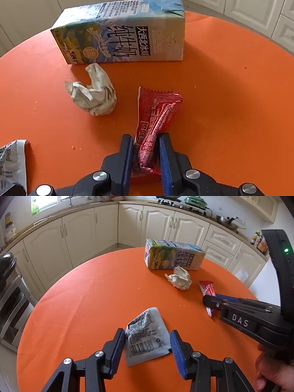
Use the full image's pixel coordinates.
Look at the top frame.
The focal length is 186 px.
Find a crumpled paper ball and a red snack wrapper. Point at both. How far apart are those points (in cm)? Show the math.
Crumpled paper ball: pixel (94, 95), depth: about 13.5 cm
Red snack wrapper: pixel (157, 117), depth: about 12.5 cm
Difference in the image plane: about 4.8 cm
Depth difference = 13.5 - 12.5 = 1.0 cm
Straight-line distance = sqrt(difference in the image plane^2 + depth difference^2) = sqrt(4.8^2 + 1.0^2) = 4.9 cm
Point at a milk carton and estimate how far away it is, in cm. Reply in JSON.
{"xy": [124, 39], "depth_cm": 16.0}
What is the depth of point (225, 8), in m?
1.23
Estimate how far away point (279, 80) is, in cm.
15.1
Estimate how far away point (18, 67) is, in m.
0.21
